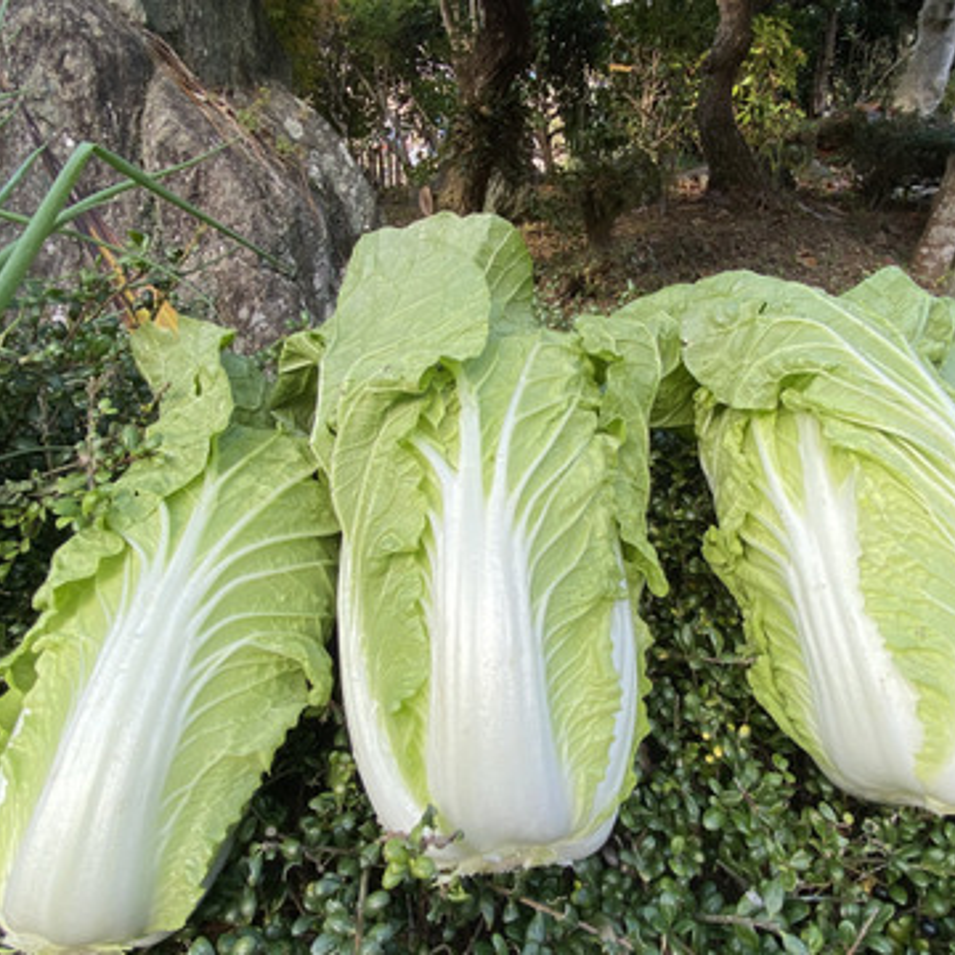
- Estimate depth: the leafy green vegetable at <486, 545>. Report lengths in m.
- The depth is 0.482m.
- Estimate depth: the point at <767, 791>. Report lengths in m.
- The depth is 0.494m.
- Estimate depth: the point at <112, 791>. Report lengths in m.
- The depth is 0.447m.
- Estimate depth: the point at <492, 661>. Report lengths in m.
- The depth is 0.468m.
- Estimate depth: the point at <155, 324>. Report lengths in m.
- The depth is 0.529m.
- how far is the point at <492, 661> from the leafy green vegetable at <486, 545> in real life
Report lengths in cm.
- They're about 6.4cm apart.
